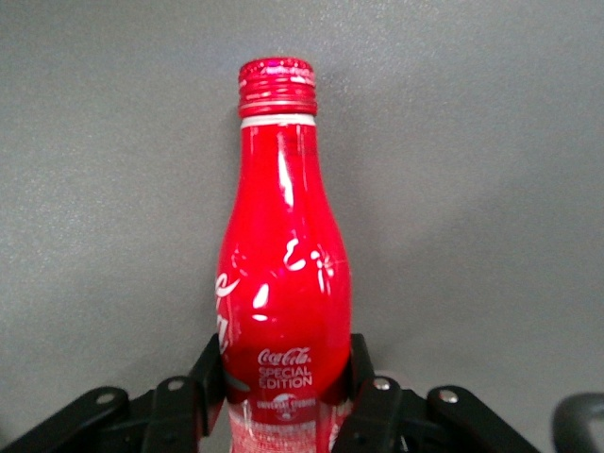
Distance, the coke bottle @ (282, 283) to pixel (503, 271)? -> 4.6 inches
Tell me the distance between the camera and pixel (242, 300). -> 4.7 inches
How much distance separates the camera from the coke bottle @ (282, 283)? -> 4.6 inches
Camera-to-pixel (109, 88) range? -> 5.8 inches
Given pixel (309, 394) and pixel (472, 165), return the one farther from the camera. -> pixel (472, 165)
Camera distance of pixel (217, 297)? -> 5.1 inches
